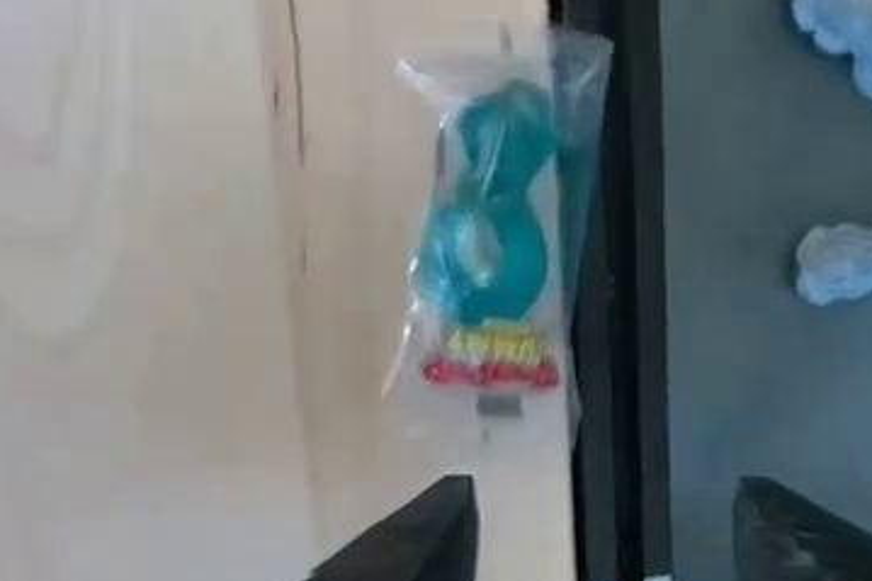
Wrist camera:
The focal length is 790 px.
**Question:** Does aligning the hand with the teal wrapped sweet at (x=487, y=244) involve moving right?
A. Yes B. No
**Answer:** B.

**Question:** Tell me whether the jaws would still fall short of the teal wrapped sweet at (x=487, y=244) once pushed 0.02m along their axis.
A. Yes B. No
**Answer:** A.

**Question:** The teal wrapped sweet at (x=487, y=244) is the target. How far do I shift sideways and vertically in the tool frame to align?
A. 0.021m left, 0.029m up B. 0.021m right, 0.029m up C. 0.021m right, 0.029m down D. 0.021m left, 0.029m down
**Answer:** A.

